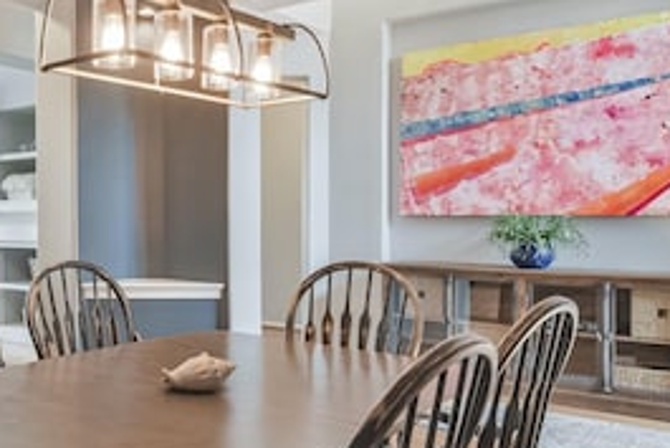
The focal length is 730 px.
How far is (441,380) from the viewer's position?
1.16m

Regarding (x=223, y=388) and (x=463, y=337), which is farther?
(x=223, y=388)

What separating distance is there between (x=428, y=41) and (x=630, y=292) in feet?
6.79

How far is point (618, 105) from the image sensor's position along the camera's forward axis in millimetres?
4856

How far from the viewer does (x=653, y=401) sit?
4.50 metres

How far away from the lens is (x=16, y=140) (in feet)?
21.8

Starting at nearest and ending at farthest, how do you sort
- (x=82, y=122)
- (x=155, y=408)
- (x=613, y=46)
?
(x=155, y=408) → (x=82, y=122) → (x=613, y=46)

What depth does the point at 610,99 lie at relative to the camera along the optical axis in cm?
487

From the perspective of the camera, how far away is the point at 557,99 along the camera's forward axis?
5.00 metres

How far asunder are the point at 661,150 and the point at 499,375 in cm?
385

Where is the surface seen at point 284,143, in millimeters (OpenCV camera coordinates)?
(-539, -790, 7307)

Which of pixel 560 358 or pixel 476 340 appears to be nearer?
pixel 476 340

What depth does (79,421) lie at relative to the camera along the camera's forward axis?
1.46 meters

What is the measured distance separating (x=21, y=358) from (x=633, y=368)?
4.28 metres

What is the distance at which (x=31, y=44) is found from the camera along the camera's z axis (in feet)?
17.3

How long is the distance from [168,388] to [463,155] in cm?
381

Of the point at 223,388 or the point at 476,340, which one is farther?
the point at 223,388

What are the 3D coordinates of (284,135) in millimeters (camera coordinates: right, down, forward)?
(-539, -865, 7312)

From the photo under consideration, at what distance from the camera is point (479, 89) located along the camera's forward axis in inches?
206

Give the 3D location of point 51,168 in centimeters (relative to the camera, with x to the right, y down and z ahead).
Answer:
(-151, -30, 370)

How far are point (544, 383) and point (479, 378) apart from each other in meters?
0.53

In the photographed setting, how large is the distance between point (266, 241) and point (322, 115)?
5.26ft

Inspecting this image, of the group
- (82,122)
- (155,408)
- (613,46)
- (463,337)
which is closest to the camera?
(463,337)
